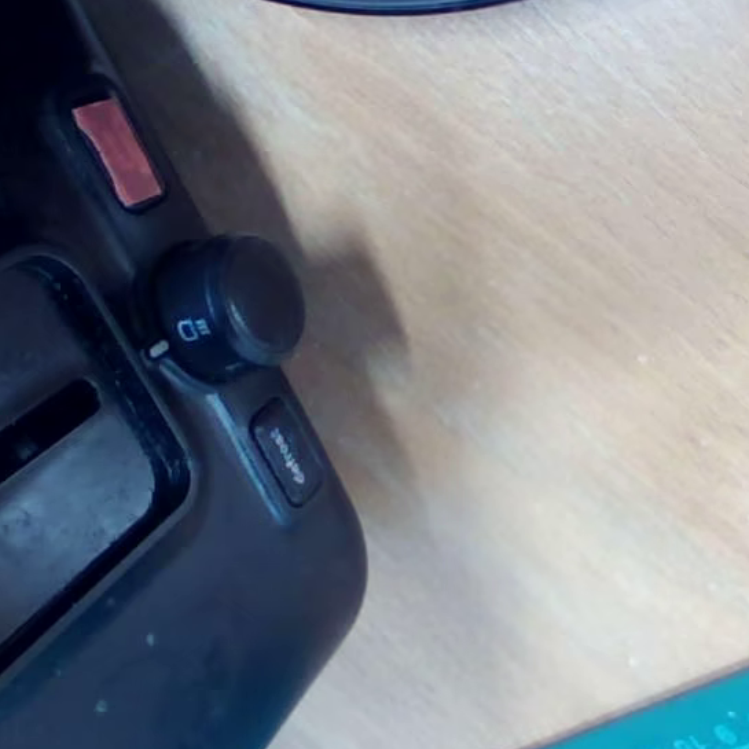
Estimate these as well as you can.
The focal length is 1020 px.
**Question:** What width must the gripper clear to close on the dial? In millimeters, please. A rough figure will do.
**Answer:** Approx. 36 mm.

